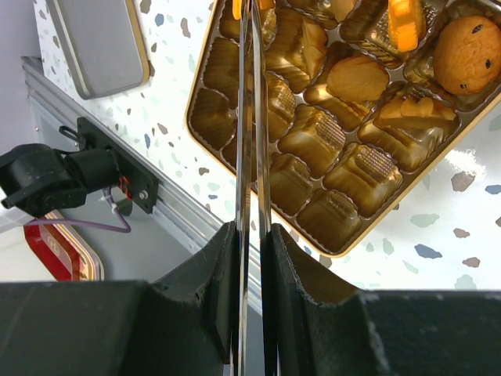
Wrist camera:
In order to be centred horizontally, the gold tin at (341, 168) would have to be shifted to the left.
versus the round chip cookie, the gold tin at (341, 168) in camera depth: farther
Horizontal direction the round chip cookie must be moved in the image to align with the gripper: left.
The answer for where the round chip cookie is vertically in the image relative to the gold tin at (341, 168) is up.
